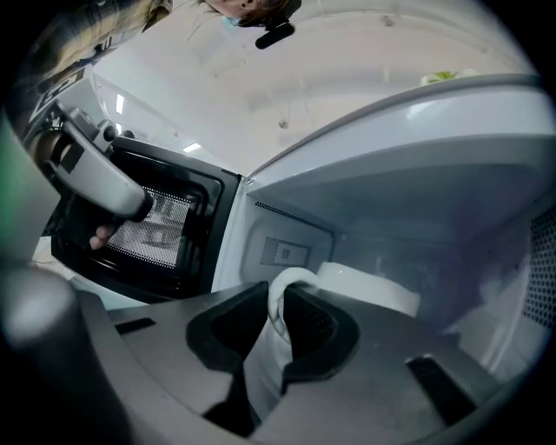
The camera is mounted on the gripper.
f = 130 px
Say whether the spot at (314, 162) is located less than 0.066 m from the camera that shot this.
No

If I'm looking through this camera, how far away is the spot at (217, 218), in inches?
Approximately 7.1 in

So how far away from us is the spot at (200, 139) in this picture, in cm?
Approximately 205.4 cm

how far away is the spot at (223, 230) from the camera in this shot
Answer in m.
Approximately 0.184 m

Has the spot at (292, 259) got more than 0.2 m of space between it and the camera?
Yes

